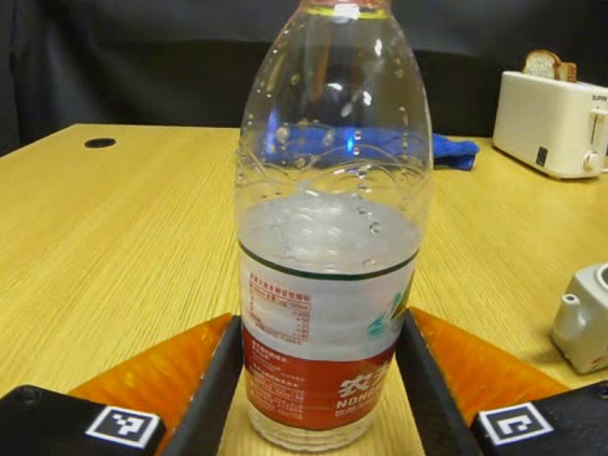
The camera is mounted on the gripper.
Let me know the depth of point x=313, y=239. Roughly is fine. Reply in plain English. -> Depth: 0.10 metres.
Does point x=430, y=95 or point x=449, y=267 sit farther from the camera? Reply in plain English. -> I'd go with point x=430, y=95.
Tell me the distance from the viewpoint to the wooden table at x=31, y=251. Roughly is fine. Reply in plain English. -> Estimated at 0.26 metres.
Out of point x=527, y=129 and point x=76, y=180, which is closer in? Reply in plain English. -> Point x=76, y=180, I think.
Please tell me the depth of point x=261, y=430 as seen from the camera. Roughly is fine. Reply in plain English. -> It's about 0.15 metres away.
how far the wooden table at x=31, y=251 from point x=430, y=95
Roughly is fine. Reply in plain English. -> Roughly 0.60 metres in a straight line.
